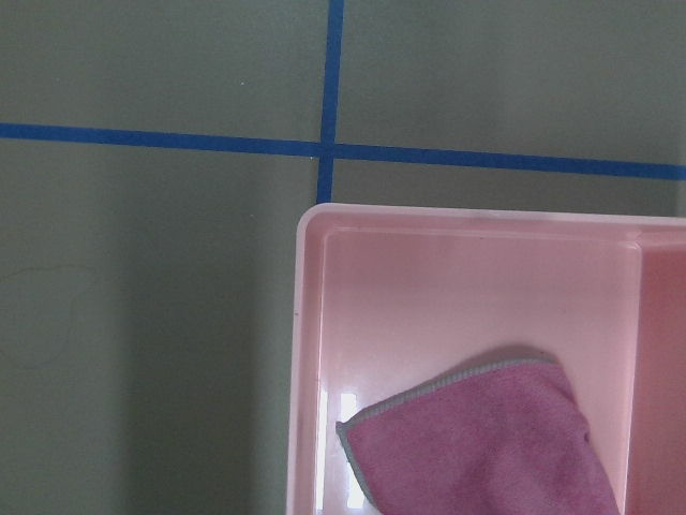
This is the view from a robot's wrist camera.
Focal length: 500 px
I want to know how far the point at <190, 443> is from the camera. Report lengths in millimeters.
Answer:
348 mm
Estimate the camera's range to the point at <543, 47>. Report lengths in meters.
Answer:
0.341 m
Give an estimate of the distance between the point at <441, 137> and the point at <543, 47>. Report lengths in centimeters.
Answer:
9.4 cm
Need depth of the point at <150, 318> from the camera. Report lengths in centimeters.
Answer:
34.5 cm
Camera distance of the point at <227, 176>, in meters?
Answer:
0.342 m
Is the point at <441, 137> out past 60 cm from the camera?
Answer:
No
